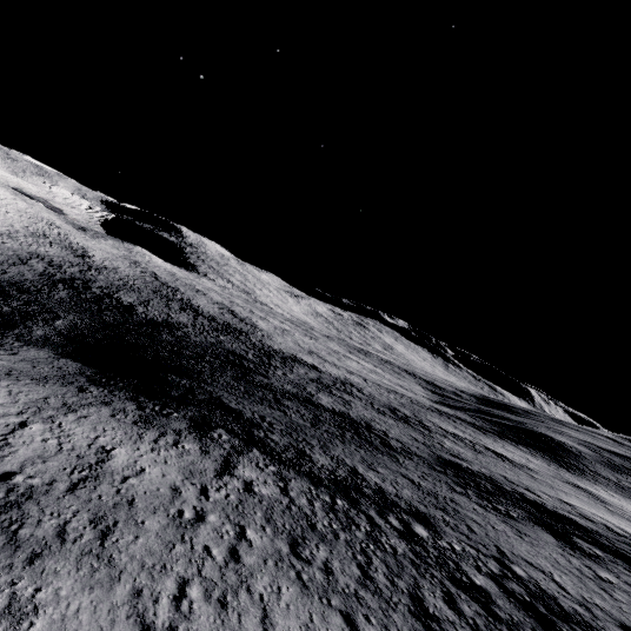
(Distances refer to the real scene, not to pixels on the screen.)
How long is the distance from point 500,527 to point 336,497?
35.0ft

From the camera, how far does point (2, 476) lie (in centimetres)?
1253

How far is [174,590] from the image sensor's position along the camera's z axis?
10.2 m

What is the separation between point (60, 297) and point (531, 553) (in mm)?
65948

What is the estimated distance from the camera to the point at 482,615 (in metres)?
14.0

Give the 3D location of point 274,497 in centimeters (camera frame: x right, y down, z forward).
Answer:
(-193, 854, 1794)

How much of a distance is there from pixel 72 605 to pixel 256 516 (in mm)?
7819

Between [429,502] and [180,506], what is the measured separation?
16.1 metres

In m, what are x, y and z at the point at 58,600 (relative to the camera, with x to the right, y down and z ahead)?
(-5.79, 6.42, 8.58)

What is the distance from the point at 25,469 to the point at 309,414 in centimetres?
2593

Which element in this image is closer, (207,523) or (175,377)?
(207,523)

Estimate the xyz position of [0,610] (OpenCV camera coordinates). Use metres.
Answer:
(-6.52, 6.10, 7.87)

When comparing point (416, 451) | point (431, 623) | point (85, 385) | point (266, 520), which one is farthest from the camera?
point (416, 451)

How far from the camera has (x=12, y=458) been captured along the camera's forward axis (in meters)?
13.9

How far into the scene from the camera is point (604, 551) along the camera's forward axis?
24104 mm

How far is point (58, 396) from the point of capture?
23.4m

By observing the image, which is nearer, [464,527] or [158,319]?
[464,527]

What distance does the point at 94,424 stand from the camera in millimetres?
20224

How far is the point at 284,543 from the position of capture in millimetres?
14352

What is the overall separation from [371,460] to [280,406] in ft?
37.0

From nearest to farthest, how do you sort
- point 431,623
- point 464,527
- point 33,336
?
point 431,623 < point 464,527 < point 33,336

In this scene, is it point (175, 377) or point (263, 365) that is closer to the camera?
point (175, 377)
